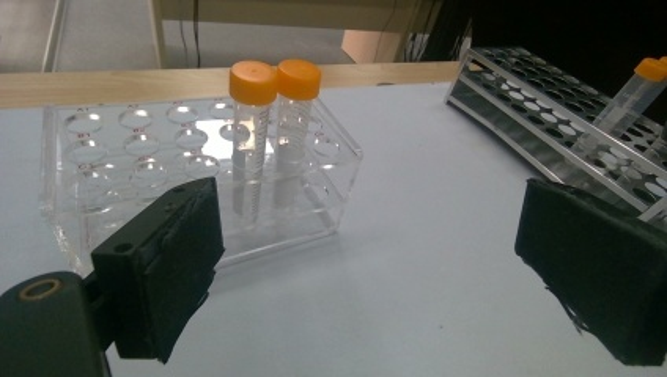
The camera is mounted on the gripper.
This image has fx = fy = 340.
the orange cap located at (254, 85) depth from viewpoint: 14.2 cm
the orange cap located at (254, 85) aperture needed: 1.9 cm
